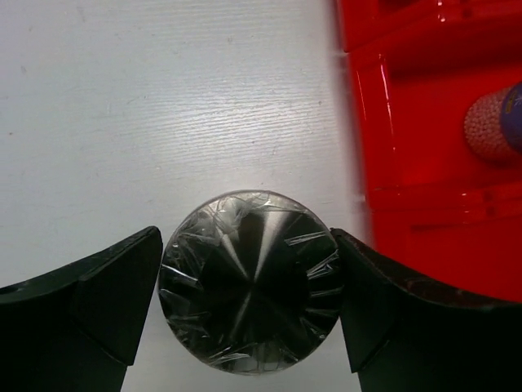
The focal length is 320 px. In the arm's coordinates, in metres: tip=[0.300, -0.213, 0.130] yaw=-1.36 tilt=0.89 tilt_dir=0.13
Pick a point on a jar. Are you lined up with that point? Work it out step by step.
Jar: pixel (249, 282)
Where the gripper would land if lowered vertically: (243, 235)
Error right in the image ≈ 0.000 m
Error up in the image ≈ -0.012 m
Image right, in the arm's axes = (cos(yaw), sin(yaw)) = (cos(-1.36), sin(-1.36)) = (0.209, -0.978)
Image up, in the arm's axes = (-sin(yaw), cos(yaw)) = (0.978, 0.209)
Move = error right × image right + error up × image up = 0.000 × (0.209, -0.978) + (-0.012) × (0.978, 0.209) = (-0.012, -0.003) m
New position = tip + move = (0.300, -0.213) + (-0.012, -0.003) = (0.288, -0.216) m
Distance to move = √((-0.012)² + (-0.003)²) = 0.012 m
Lined up (within 0.02 m)? 0.012 < 0.02, so yes
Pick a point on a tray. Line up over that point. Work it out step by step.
Tray: pixel (424, 204)
Where the gripper would land if lowered vertically: (243, 235)
Error right in the image ≈ 0.122 m
Error up in the image ≈ 0.013 m
Image right, in the arm's axes = (cos(yaw), sin(yaw)) = (cos(-1.36), sin(-1.36)) = (0.209, -0.978)
Image up, in the arm's axes = (-sin(yaw), cos(yaw)) = (0.978, 0.209)
Move = error right × image right + error up × image up = 0.122 × (0.209, -0.978) + 0.013 × (0.978, 0.209) = (0.038, -0.117) m
New position = tip + move = (0.300, -0.213) + (0.038, -0.117) = (0.338, -0.330) m
Distance to move = √(0.038² + (-0.117)²) = 0.123 m
Lined up already (within 0.02 m)? 0.123 ≥ 0.02, so no
